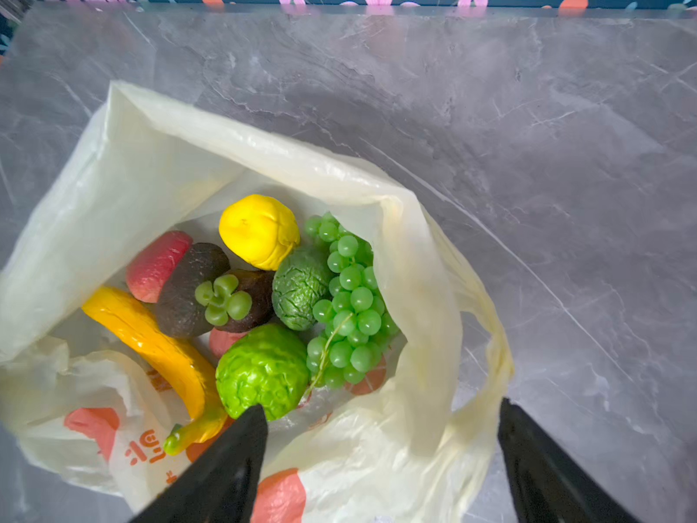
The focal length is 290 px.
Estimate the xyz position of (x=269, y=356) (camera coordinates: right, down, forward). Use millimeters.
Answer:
(-61, 70, 244)

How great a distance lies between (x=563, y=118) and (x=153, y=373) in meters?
0.492

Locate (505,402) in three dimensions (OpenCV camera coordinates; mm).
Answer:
(47, 39, 83)

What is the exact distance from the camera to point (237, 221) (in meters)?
0.273

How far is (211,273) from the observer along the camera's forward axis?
0.292m

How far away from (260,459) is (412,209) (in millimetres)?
101

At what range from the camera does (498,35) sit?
335 millimetres

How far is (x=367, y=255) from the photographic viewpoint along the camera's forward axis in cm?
26.5

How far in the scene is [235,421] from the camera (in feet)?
0.291

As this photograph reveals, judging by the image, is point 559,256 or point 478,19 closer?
point 559,256

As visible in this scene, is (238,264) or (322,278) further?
(238,264)

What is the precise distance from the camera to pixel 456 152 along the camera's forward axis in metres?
0.310

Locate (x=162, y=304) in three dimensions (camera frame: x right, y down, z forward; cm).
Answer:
(-16.3, 3.5, 28.3)

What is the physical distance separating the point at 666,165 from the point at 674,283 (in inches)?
4.54

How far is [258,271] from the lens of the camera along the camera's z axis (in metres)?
0.298

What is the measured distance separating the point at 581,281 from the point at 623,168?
0.410 ft

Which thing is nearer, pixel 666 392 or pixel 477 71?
pixel 666 392

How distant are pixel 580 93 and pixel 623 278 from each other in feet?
0.648

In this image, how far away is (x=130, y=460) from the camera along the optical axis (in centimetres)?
23.8

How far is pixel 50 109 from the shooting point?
43.9cm

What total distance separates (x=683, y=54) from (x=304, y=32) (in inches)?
17.85
